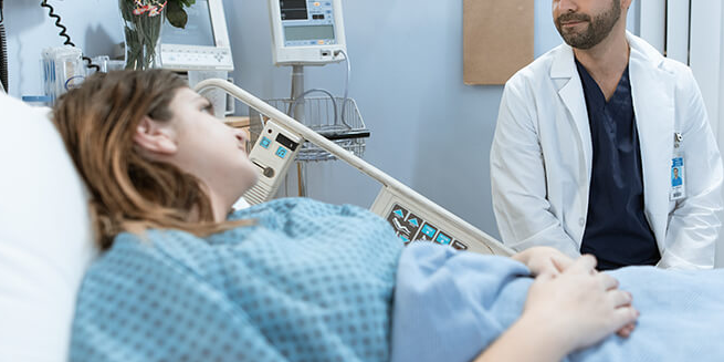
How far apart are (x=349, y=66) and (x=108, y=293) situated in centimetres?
225

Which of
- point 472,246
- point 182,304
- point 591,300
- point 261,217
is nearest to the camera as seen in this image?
point 182,304

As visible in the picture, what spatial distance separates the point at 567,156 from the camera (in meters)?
2.10

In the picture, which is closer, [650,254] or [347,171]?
[650,254]

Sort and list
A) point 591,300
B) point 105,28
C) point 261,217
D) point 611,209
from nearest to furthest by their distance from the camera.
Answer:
point 591,300
point 261,217
point 611,209
point 105,28

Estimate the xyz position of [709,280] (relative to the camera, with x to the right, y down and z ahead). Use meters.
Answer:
(0.53, 0.15, 1.07)

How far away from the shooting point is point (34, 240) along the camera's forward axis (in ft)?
2.50

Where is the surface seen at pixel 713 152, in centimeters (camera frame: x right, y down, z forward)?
(108, -9, 215)

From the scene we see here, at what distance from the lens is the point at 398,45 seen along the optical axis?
2975 mm

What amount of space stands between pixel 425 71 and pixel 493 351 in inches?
89.7

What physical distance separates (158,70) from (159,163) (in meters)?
0.20

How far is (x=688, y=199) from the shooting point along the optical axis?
2.09 metres

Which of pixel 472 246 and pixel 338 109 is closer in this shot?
pixel 472 246

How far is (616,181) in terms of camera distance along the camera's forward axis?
6.67 ft

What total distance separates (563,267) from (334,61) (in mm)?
1770

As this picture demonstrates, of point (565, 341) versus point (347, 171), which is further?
point (347, 171)

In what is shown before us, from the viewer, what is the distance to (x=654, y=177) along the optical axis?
2017 mm

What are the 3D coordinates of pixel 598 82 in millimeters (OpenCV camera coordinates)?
(719, -299, 2155)

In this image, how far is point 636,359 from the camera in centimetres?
88

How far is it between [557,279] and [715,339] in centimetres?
21

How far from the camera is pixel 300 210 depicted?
1.13 m

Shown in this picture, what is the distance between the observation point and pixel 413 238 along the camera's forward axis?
5.62 ft

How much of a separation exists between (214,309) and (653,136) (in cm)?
165
